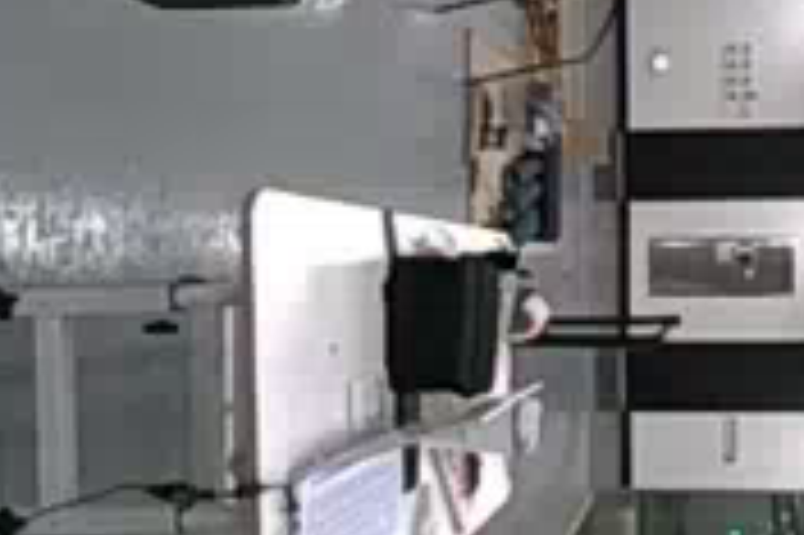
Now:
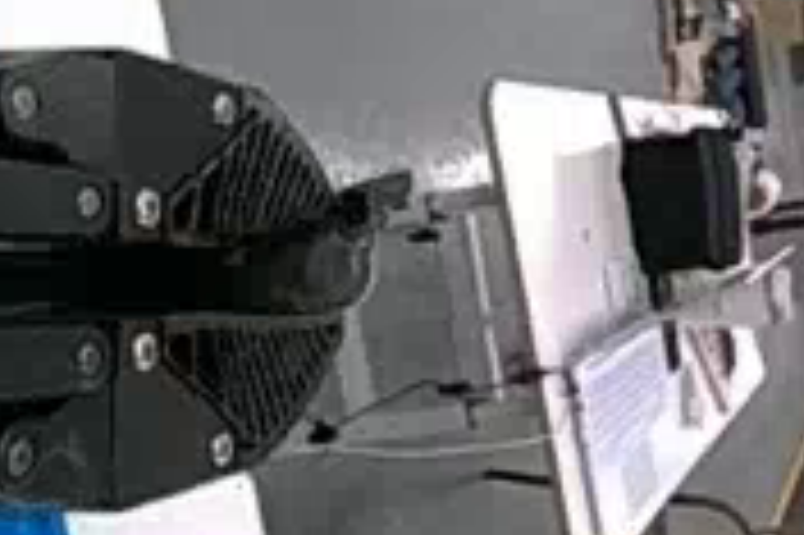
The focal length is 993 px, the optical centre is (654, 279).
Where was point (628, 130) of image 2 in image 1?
[398, 245]
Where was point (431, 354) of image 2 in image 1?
[156, 442]
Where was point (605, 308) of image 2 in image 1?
[343, 423]
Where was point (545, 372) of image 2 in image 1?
[265, 487]
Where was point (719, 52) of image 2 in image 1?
[521, 164]
